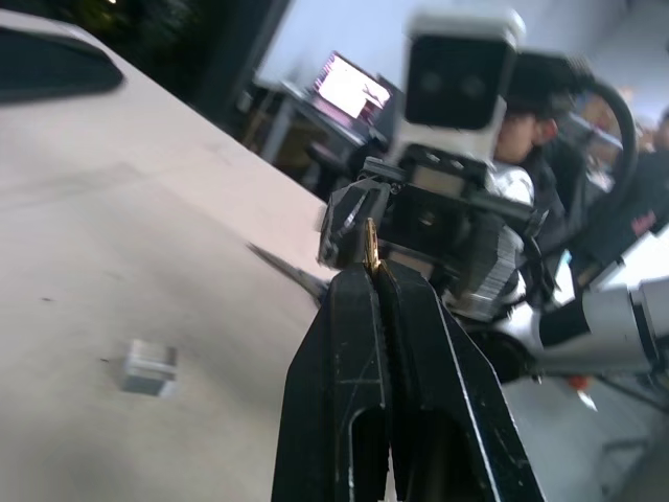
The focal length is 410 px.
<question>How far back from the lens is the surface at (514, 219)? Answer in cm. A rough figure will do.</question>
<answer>17</answer>
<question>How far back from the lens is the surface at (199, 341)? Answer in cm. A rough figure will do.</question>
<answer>32</answer>
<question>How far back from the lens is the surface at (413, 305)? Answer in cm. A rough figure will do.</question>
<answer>7</answer>
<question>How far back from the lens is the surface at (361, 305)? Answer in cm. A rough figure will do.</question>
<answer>7</answer>
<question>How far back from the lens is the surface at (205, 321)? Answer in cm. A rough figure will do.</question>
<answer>34</answer>
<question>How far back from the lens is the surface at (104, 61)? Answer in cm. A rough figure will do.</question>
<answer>61</answer>
